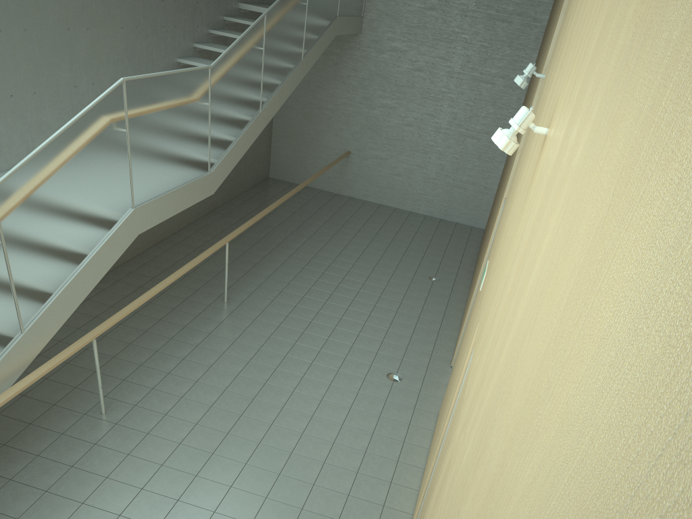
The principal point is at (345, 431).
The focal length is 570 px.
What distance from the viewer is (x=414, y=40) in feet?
33.5

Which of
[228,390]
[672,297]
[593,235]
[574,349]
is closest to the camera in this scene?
[672,297]

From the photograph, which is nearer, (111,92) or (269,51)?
(111,92)

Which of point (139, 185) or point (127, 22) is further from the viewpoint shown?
point (127, 22)

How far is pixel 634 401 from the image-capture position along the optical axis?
1.63ft

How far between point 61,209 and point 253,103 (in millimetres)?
3655

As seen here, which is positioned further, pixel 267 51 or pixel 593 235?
pixel 267 51

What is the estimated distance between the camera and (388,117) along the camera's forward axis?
11012 mm

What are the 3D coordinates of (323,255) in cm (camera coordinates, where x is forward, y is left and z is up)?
(929, 37, 284)

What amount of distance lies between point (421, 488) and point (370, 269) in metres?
5.17

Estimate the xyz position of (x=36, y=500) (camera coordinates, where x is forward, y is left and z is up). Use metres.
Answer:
(4.48, 2.41, -0.54)

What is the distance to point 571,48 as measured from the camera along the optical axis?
8.05ft

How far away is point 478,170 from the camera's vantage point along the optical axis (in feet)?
36.5

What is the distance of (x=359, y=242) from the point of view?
32.9ft

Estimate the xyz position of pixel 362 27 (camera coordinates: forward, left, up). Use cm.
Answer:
(1030, -30, 725)

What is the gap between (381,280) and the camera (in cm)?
886

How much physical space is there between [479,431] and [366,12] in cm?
1128

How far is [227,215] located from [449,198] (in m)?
4.50

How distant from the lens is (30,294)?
4.21 meters

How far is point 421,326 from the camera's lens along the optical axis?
25.8ft

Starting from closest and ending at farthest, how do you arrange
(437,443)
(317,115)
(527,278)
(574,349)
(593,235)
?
(574,349)
(593,235)
(527,278)
(437,443)
(317,115)

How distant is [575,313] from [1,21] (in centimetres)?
644

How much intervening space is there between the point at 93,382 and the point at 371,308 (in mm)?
3879
